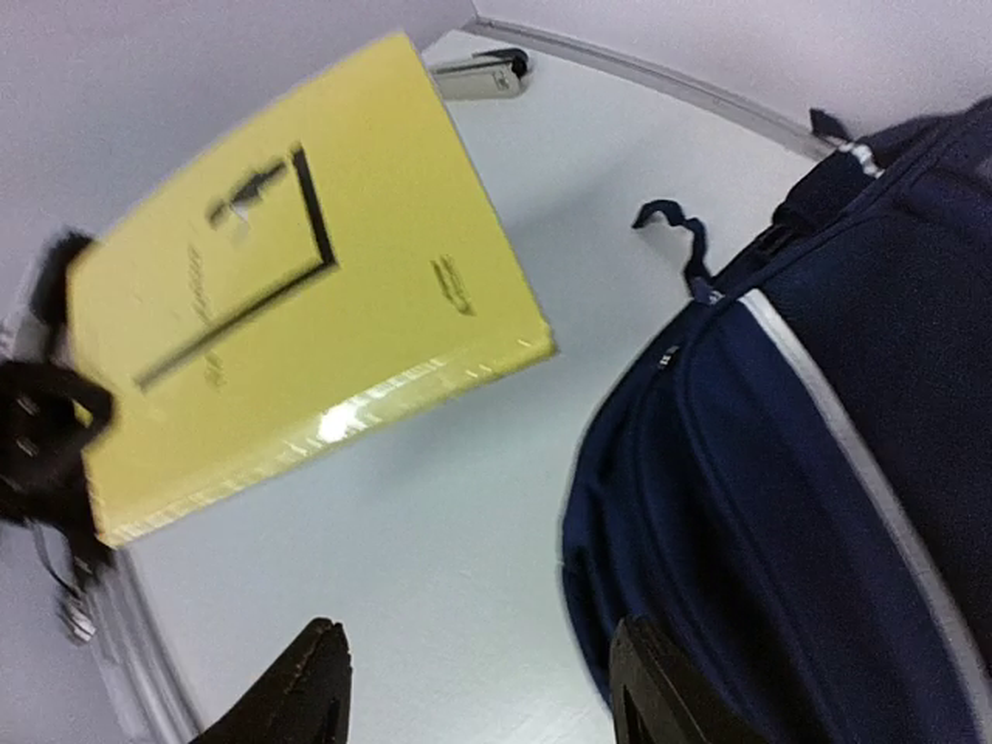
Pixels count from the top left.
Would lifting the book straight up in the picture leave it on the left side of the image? Yes
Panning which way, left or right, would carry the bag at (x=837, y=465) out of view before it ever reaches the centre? Left
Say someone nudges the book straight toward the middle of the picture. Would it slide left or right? Right
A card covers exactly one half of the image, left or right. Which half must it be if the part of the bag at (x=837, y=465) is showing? Left
